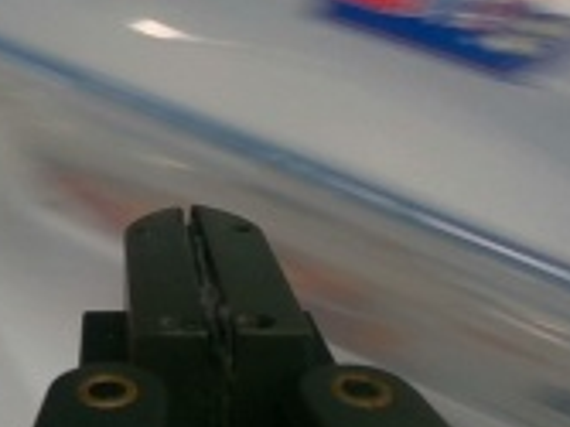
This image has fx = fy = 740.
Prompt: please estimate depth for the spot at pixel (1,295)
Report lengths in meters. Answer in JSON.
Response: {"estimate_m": 0.193}

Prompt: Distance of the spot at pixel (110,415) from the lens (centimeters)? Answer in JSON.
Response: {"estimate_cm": 6.6}

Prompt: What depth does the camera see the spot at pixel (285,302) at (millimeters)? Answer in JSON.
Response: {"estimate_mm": 86}

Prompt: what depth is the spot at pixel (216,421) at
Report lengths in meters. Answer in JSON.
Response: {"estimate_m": 0.078}

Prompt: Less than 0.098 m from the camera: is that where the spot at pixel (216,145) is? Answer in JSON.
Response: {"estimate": false}

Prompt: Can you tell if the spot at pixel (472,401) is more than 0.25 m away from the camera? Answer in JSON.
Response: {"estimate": false}

